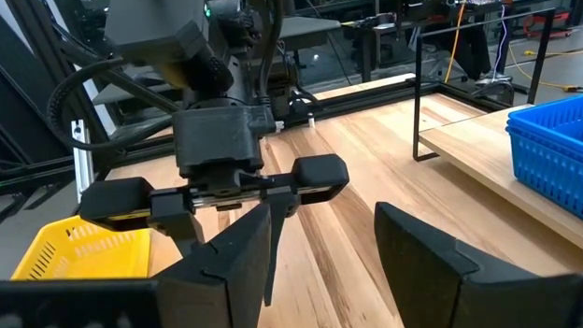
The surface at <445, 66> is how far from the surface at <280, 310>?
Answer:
approx 136.6in
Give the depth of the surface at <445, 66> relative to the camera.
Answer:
Around 122.9in.
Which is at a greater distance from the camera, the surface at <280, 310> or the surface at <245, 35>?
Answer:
It would be the surface at <280, 310>.
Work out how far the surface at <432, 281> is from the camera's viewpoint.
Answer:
I'd say 2.7in.
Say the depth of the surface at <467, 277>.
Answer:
Maybe 2.3in.
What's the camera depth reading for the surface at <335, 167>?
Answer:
Somewhere near 9.0in.
